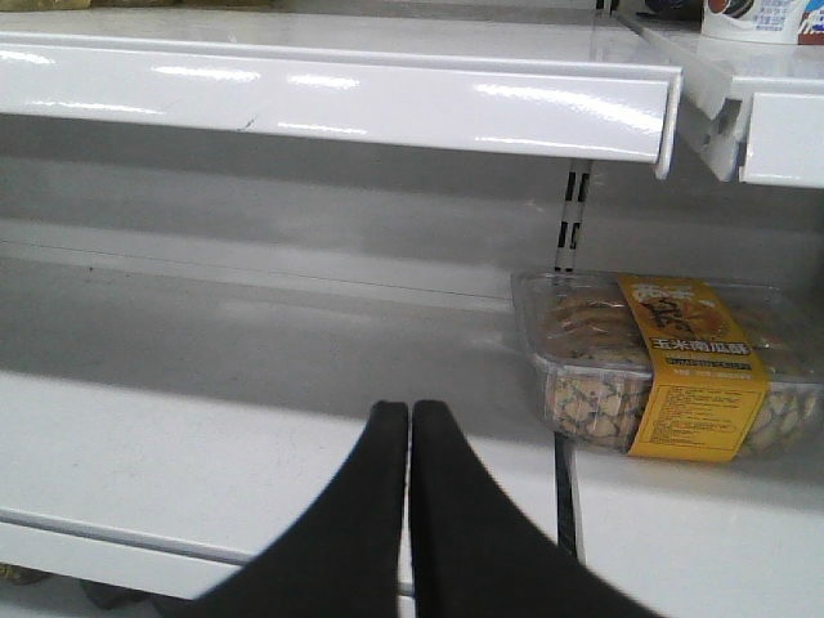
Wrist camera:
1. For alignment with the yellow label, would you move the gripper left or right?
right
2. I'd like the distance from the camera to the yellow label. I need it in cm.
approximately 41.9 cm
